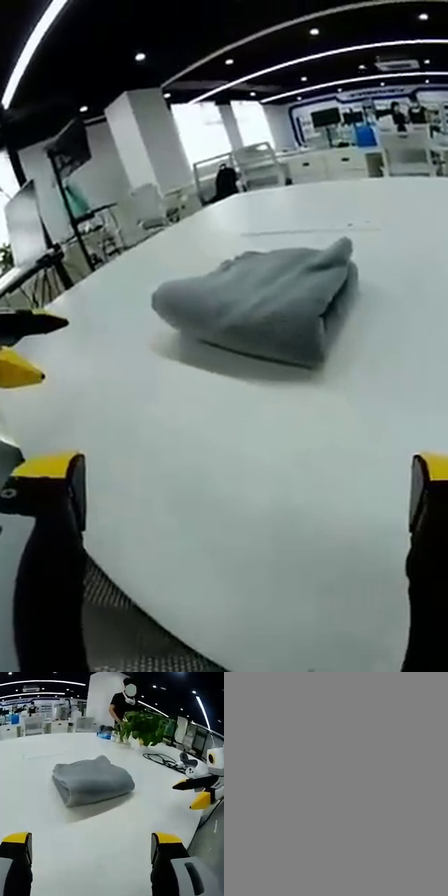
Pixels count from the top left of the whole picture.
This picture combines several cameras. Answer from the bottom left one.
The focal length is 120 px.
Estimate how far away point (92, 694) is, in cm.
312.1
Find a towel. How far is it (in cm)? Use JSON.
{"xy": [92, 780], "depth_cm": 25.5}
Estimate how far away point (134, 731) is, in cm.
70.3
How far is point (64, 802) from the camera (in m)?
0.263
